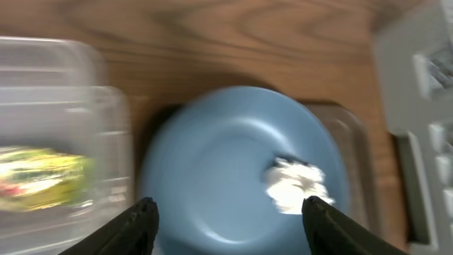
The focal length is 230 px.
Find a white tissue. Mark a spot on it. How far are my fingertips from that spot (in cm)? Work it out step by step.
Where the fingertips would meet: at (225, 209), depth ~ 9.5 cm
White tissue: at (294, 177), depth ~ 25.3 cm
Ahead = object depth - fingertip depth = 25.3 - 9.5 = 15.8 cm
Right of the fingertips ~ 7.4 cm
Down from the fingertips ~ 2.1 cm
Distance = sqrt(ahead**2 + right**2 + down**2) = sqrt(15.8**2 + 7.4**2 + 2.1**2) = 17.6 cm
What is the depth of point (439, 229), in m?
0.279
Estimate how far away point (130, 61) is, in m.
0.250
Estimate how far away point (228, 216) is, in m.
0.249
